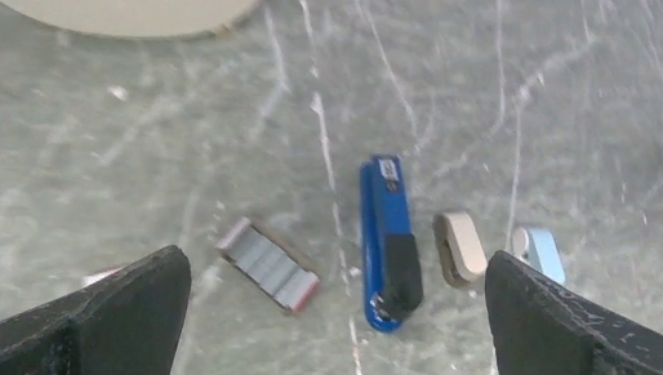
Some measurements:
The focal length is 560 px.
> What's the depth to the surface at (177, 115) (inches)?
19.8
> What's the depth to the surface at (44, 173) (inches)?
18.1
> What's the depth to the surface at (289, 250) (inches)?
18.9
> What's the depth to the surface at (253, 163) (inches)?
19.8
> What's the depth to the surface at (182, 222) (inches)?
18.5
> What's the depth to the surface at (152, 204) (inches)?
18.5
